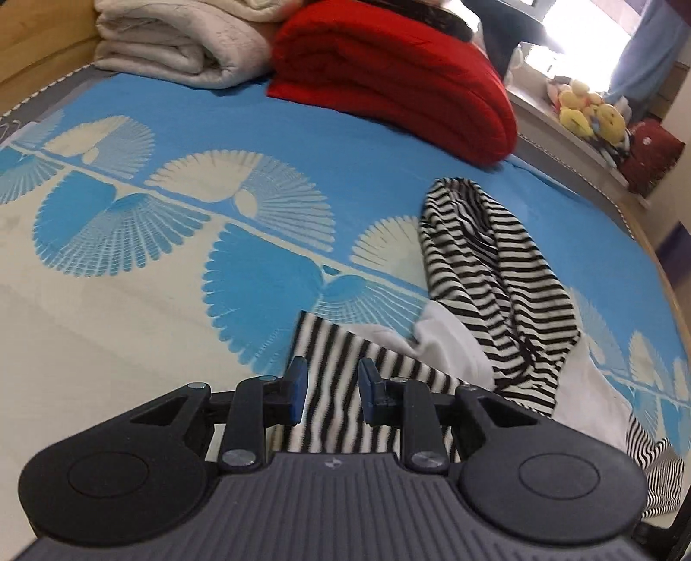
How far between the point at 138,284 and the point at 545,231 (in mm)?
741

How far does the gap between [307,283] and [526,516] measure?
32.4cm

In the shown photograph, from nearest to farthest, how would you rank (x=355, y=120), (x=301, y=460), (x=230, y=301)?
(x=301, y=460), (x=230, y=301), (x=355, y=120)

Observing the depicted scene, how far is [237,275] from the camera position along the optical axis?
0.33 m

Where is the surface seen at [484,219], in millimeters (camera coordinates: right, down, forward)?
(235, -111, 477)

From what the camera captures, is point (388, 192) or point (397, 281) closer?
point (397, 281)

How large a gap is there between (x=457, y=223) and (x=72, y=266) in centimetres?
52.2

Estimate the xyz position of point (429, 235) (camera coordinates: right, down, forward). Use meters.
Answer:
(0.130, -0.075, 0.448)

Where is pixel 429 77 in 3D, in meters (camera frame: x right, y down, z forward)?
(0.178, -0.415, 0.524)

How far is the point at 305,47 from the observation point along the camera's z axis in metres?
0.52

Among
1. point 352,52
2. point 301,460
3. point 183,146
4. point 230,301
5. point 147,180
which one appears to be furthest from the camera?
point 352,52

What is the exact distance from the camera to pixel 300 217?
0.41m

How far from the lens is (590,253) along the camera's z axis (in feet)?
2.07

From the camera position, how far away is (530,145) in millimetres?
970

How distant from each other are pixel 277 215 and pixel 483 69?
1.823 ft

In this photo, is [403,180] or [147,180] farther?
[403,180]

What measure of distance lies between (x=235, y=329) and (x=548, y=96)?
1725 mm

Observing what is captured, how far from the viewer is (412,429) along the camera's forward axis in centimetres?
7.2

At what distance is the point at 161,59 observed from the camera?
1.769 ft

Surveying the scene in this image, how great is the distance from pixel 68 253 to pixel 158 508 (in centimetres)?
38.2

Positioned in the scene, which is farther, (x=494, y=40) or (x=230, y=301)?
(x=494, y=40)

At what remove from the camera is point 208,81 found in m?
0.56

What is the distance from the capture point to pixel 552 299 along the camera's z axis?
0.40 meters
